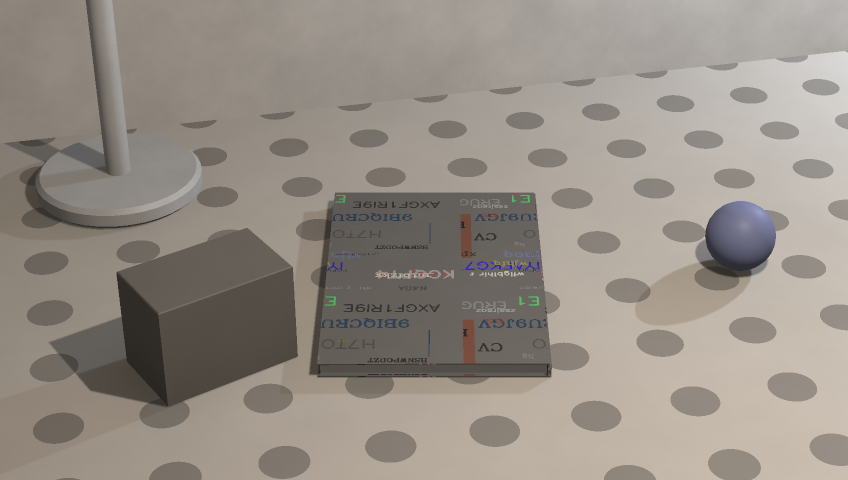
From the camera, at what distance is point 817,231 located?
108.7cm

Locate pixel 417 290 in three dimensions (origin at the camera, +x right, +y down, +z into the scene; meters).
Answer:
(-0.004, 0.030, 1.014)

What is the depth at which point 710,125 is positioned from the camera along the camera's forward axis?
121.2cm

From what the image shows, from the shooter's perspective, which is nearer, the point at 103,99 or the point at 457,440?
the point at 457,440

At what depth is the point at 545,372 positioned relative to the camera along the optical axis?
955 millimetres

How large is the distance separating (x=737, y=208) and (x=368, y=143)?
0.286 meters

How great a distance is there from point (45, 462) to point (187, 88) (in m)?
0.693

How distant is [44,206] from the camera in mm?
1110

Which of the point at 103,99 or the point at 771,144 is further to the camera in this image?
the point at 771,144

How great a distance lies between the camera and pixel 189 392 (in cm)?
93.7

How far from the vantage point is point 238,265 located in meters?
0.941

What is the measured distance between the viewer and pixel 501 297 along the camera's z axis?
1.007 meters

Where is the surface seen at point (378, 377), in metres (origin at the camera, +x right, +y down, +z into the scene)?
(-0.026, 0.078, 0.955)

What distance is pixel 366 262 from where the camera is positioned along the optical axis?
1.041 metres

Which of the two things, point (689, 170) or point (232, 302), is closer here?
point (232, 302)

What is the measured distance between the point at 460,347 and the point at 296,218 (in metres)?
0.191

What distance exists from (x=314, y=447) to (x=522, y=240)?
0.228 meters

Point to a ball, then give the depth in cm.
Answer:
[740,235], 102.1 cm
